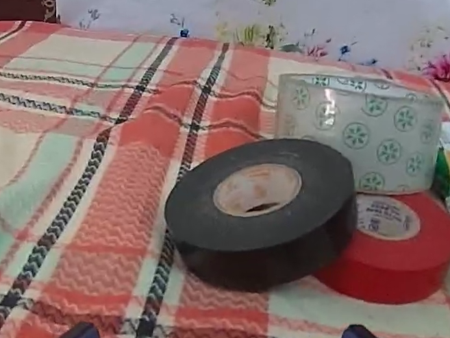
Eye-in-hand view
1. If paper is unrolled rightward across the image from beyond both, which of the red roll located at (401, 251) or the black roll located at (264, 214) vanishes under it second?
The red roll
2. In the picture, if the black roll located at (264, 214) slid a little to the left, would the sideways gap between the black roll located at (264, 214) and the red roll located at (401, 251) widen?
Yes
